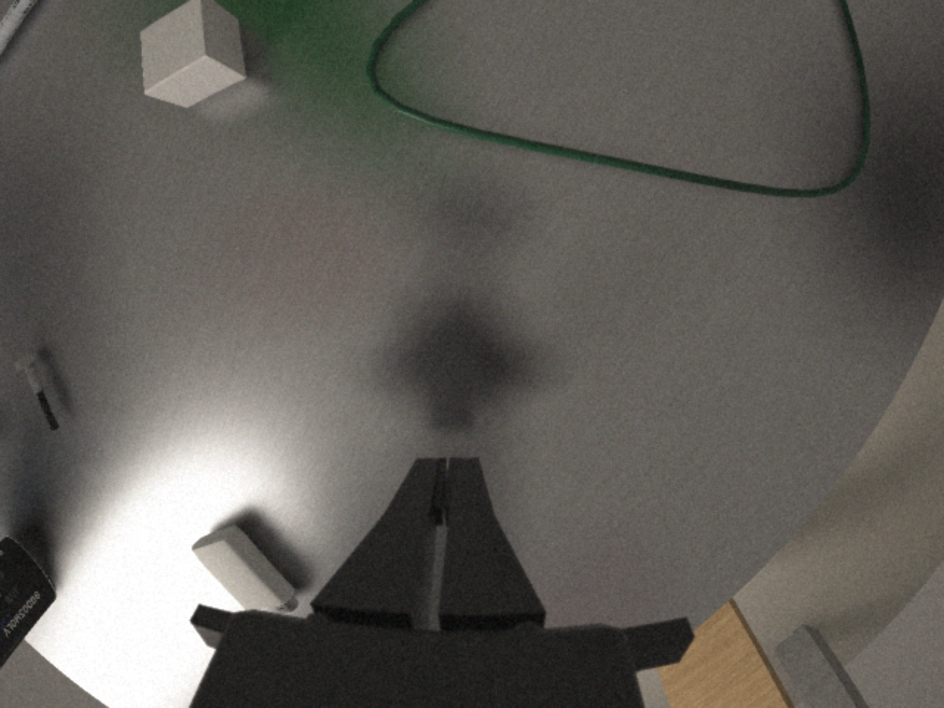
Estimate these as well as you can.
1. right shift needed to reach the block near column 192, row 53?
no
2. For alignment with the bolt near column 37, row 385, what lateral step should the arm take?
Roughly 19.7 cm to the left for the bolt near column 37, row 385.
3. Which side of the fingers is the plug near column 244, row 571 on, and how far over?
Approximately 9.0 cm to the left.
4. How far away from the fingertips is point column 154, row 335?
roughly 11.9 cm
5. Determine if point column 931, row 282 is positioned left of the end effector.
no
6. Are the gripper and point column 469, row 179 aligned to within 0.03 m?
no
